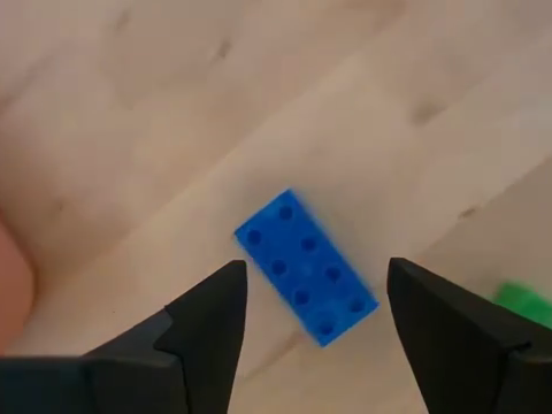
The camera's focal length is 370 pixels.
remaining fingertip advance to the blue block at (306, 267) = 3.9 centimeters
